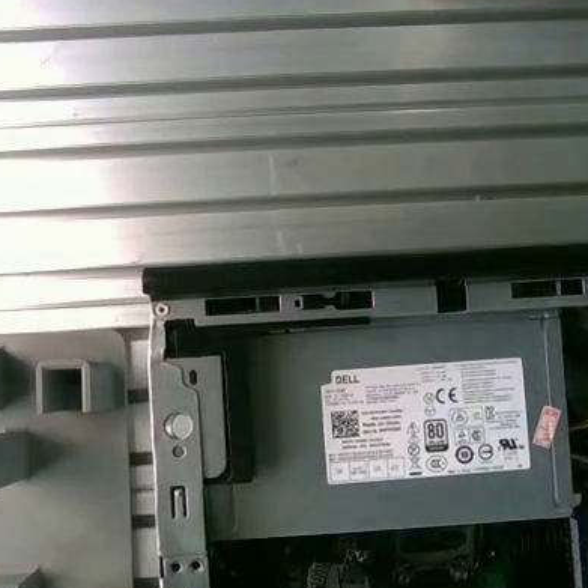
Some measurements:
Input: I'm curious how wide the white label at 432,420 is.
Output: 4.1 cm
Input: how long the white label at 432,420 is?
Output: 7.7 cm
